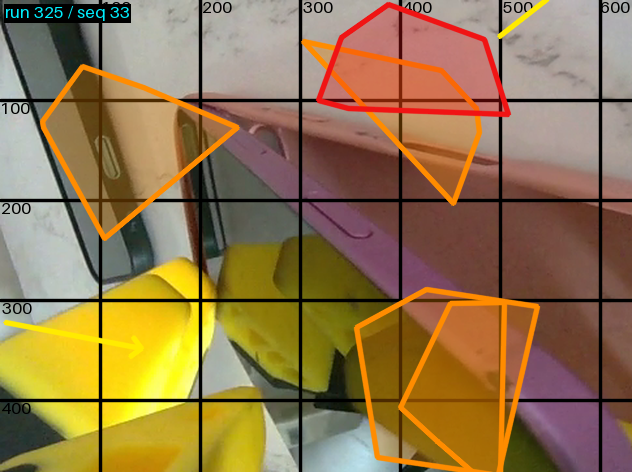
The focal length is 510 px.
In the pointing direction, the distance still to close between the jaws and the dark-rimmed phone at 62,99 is 151 mm.
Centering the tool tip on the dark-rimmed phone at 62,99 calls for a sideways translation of 140 mm to the left.
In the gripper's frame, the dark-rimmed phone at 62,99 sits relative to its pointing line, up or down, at 27 mm up.
